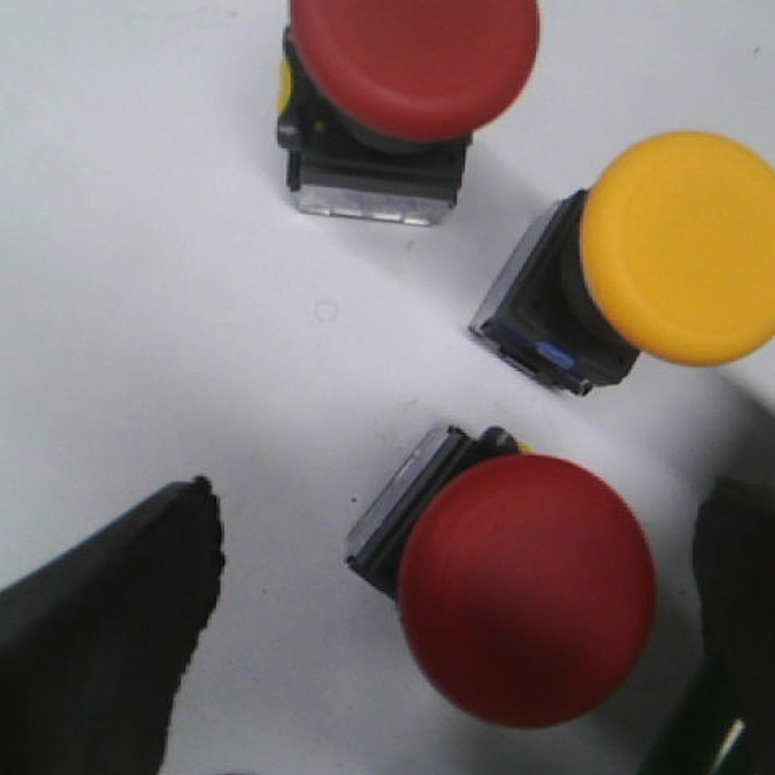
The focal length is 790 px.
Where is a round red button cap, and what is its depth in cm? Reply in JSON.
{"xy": [528, 580], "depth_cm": 11.4}
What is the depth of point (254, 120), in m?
0.19
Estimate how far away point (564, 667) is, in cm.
11.4
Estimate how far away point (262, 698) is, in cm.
17.6
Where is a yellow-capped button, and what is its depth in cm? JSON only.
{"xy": [693, 241], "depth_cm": 12.5}
